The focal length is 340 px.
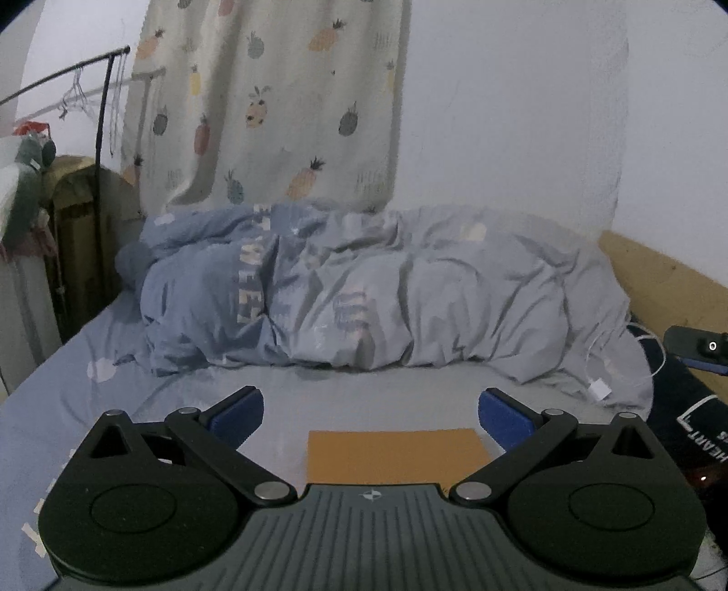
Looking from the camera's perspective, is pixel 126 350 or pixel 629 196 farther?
pixel 629 196

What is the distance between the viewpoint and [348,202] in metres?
1.136

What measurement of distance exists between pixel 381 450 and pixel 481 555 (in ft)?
1.555

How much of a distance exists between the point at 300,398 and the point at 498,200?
996 mm

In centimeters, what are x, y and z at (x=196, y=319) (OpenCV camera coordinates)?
(-37.6, 1.6, 64.5)

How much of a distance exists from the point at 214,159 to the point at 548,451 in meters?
1.299

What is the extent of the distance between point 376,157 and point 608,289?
903mm

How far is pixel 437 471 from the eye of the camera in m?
0.457

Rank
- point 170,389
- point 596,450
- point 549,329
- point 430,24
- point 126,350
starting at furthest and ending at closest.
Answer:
1. point 430,24
2. point 549,329
3. point 126,350
4. point 170,389
5. point 596,450

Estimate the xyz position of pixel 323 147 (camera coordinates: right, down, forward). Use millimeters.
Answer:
(-179, -567, 1062)

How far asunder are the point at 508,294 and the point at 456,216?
1.094 feet

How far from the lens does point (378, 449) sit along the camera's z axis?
19.12 inches

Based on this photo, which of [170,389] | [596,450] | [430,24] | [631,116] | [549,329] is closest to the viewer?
[596,450]

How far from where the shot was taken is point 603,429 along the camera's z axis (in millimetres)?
80

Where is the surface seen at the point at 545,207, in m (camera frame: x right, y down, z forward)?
(0.673, -0.413, 1.183)

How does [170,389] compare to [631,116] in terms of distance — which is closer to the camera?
[170,389]

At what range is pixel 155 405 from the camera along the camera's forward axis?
0.524m

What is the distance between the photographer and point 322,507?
0.180 feet

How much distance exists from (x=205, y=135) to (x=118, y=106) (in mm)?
472

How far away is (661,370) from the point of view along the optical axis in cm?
69.6

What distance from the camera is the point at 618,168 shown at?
1.111m

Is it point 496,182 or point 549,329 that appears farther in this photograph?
point 496,182

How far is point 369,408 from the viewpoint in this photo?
2.099ft
